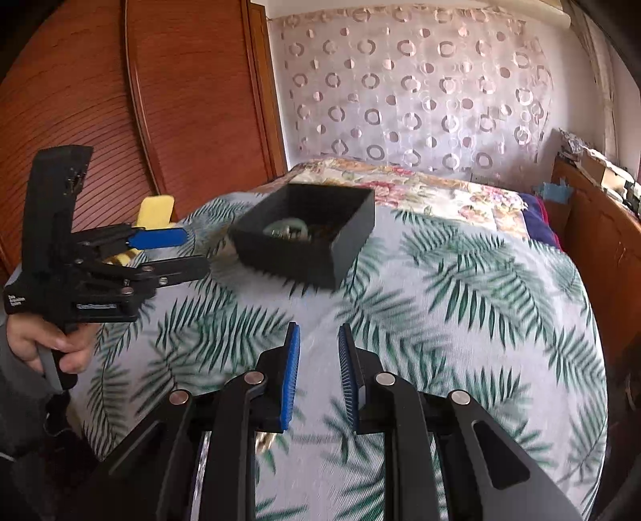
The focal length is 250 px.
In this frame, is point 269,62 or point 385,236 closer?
point 385,236

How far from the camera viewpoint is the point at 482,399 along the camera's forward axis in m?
0.135

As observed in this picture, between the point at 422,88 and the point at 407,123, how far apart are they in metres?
0.341

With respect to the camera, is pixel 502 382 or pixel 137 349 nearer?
pixel 502 382

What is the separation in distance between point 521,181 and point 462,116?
2.337 feet

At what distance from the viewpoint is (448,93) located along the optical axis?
4.305 feet

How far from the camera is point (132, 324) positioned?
0.234 m

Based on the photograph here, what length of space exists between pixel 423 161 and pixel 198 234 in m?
1.952

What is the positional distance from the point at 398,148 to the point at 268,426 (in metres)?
2.153

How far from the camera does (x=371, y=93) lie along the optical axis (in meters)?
1.593

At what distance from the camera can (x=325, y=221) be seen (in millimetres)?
331

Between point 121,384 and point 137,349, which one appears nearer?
point 121,384

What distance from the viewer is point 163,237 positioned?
7.87 inches

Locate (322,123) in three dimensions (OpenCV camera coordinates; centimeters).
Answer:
(2.6, -132.0, 194.3)

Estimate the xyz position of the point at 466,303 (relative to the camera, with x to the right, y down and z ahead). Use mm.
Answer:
(142, 32, 206)

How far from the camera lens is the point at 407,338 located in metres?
0.190

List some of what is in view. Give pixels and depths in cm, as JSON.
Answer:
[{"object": "box", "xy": [321, 257], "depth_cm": 21.9}, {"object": "wooden panel", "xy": [180, 100], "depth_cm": 72.4}]

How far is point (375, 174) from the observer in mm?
1283
